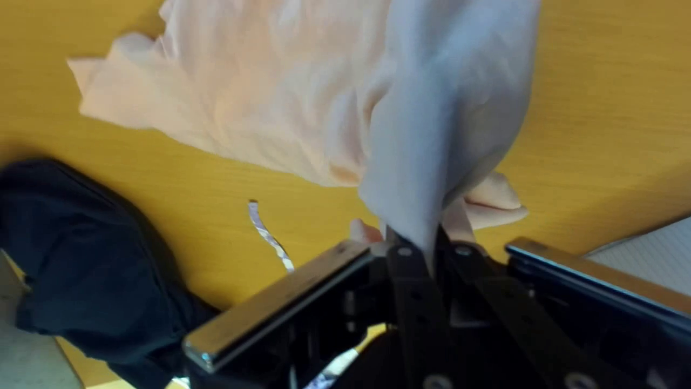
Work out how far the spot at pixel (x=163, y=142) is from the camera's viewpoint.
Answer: Approximately 36.3 cm
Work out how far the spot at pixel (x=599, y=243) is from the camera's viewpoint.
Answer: Approximately 40.6 cm
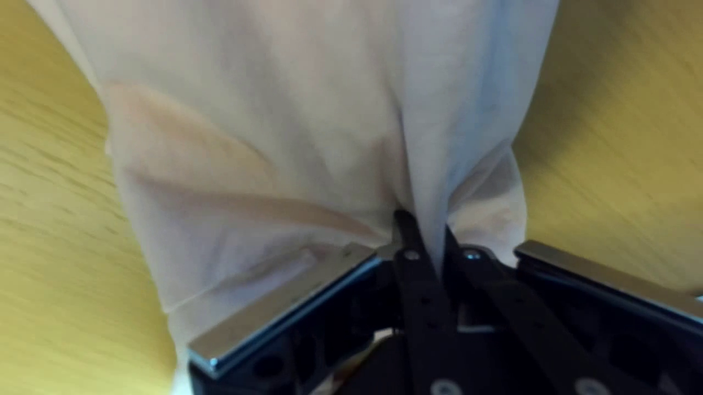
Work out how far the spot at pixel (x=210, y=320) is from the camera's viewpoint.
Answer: Approximately 17.5 cm
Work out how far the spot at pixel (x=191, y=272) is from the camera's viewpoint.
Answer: Approximately 17.0 cm
